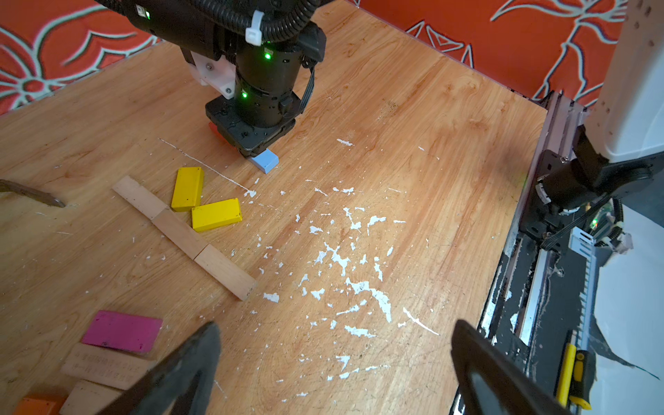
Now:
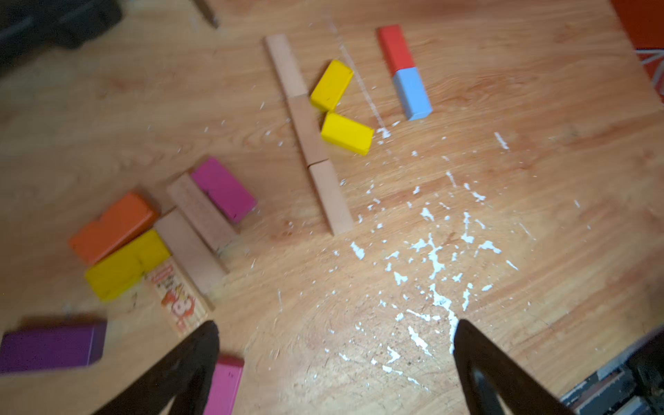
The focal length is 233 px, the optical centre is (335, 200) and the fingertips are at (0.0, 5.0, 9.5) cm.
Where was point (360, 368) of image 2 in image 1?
[321, 393]
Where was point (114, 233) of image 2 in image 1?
out of view
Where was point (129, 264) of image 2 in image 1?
out of view
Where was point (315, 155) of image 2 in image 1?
[196, 248]
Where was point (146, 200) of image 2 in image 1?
[45, 394]
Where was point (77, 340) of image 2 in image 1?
out of view
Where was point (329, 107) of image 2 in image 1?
[191, 204]
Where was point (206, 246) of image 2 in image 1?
[121, 392]
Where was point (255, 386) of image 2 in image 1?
out of view
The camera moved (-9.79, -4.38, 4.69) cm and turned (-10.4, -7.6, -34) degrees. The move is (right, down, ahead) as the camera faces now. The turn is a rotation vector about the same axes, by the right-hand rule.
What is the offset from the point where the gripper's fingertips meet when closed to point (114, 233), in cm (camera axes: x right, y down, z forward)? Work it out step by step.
In image 1: out of view, so can't triangulate
Depth by eye ~ 20.3 cm
Right of the camera ~ -19.4 cm
Down from the camera ~ 2.8 cm
Offset = (right, down, depth) - fingertips = (-19.4, 2.8, 20.3) - (0.0, 5.0, 9.5) = (-19.4, -2.2, 10.8) cm
Between the fingers? no
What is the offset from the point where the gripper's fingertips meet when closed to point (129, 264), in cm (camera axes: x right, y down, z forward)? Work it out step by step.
In image 1: out of view, so can't triangulate
Depth by eye ~ 20.1 cm
Right of the camera ~ -17.9 cm
Down from the camera ~ 5.2 cm
Offset = (right, down, depth) - fingertips = (-17.9, 5.2, 20.1) - (0.0, 5.0, 9.5) = (-17.9, 0.2, 10.6) cm
Between the fingers? no
